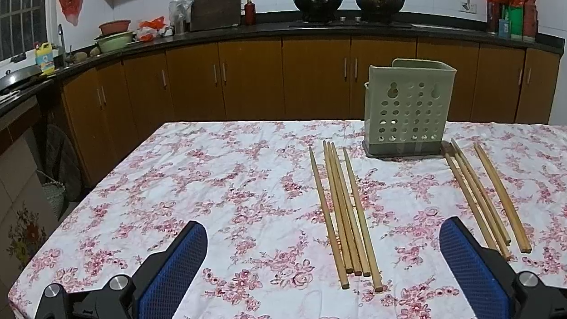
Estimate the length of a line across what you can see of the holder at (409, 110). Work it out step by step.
Actual span ~ 15.6 cm
Edge pixels: (408, 155), (411, 59)
Span in the image = sqrt((411 - 408)**2 + (155 - 59)**2) = 96 px
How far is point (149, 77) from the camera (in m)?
1.55
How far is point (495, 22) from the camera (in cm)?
174.0
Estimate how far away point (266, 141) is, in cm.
48.6
